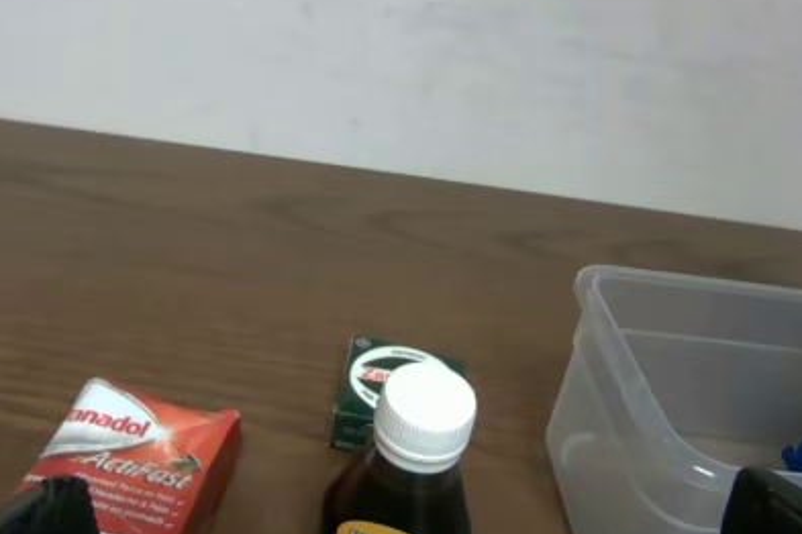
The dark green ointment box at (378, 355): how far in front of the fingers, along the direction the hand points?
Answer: 0.219 metres
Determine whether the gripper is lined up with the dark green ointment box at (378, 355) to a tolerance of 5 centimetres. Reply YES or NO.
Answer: NO
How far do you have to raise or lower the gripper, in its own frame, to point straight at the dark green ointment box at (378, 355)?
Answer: down: 0.118 metres
